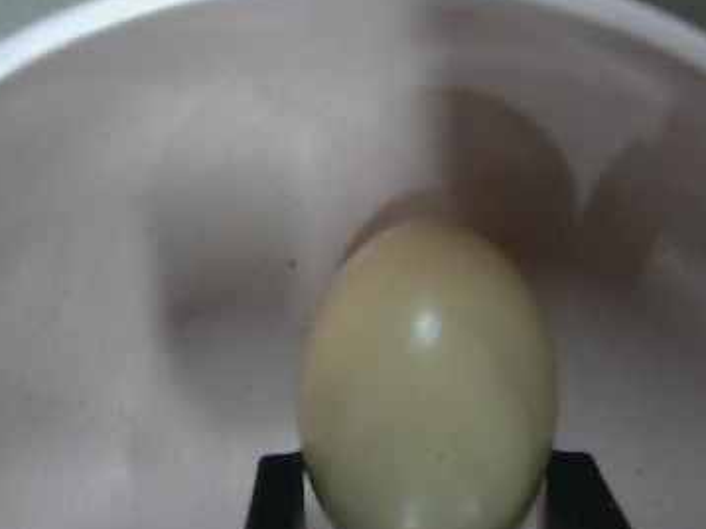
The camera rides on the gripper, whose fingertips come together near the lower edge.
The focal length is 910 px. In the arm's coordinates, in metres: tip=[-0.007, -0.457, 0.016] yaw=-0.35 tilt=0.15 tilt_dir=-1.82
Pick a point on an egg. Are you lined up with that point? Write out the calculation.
Egg: at (428, 395)
Going straight down, the gripper lands at: (423, 510)
Offset right in the image ≈ -0.001 m
Offset up in the image ≈ 0.029 m
Image right, in the arm's axes = (cos(yaw), sin(yaw)) = (cos(-0.35), sin(-0.35)) = (0.939, -0.343)
Image up, in the arm's axes = (-sin(yaw), cos(yaw)) = (0.343, 0.939)
Move = offset right × image right + offset up × image up = -0.001 × (0.939, -0.343) + 0.029 × (0.343, 0.939) = (0.009, 0.028) m
Goal = tip + move = (-0.007, -0.457) + (0.009, 0.028) = (0.002, -0.429) m
Length of the move = √(0.009² + 0.028²) = 0.029 m
Lined up (within 0.02 m)? 0.029 ≥ 0.02, so no
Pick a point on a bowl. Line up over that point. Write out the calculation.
Bowl: at (12, 377)
Going straight down, the gripper lands at: (423, 510)
Offset right in the image ≈ -0.068 m
Offset up in the image ≈ 0.028 m
Image right, in the arm's axes = (cos(yaw), sin(yaw)) = (cos(-0.35), sin(-0.35)) = (0.939, -0.343)
Image up, in the arm's axes = (-sin(yaw), cos(yaw)) = (0.343, 0.939)
Move = offset right × image right + offset up × image up = -0.068 × (0.939, -0.343) + 0.028 × (0.343, 0.939) = (-0.054, 0.050) m
Goal = tip + move = (-0.007, -0.457) + (-0.054, 0.050) = (-0.061, -0.407) m
Length of the move = √((-0.054)² + 0.050²) = 0.074 m
Already lined up (within 0.02 m)? 0.074 ≥ 0.02, so no
